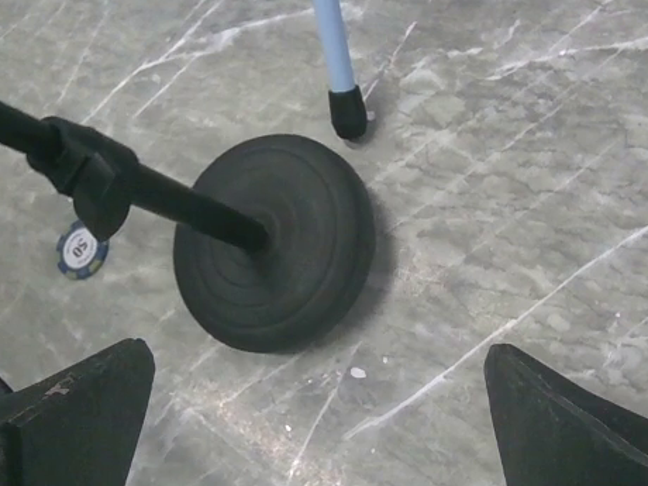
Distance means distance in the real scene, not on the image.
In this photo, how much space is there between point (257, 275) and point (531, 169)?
14.6 cm

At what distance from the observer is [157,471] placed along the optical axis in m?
0.33

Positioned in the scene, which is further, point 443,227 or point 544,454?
point 443,227

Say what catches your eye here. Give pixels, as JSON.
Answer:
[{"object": "small disc", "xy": [81, 248]}]

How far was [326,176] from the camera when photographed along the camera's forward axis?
12.15 inches

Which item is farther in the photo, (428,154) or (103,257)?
(103,257)

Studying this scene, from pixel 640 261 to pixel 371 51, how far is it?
18.7cm

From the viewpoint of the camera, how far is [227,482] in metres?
0.31

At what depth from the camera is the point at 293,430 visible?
306mm

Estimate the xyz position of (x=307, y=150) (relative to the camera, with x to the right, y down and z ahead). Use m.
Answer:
(-0.008, -0.048, 0.319)

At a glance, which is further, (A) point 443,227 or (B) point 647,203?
(A) point 443,227

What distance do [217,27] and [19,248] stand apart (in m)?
0.20

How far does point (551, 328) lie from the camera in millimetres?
276

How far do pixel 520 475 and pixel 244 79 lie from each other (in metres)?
0.32

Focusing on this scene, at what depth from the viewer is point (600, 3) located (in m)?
0.32

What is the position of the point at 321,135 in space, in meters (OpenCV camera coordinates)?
(-0.001, -0.061, 0.353)

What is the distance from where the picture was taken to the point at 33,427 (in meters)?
0.09

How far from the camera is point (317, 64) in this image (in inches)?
14.54
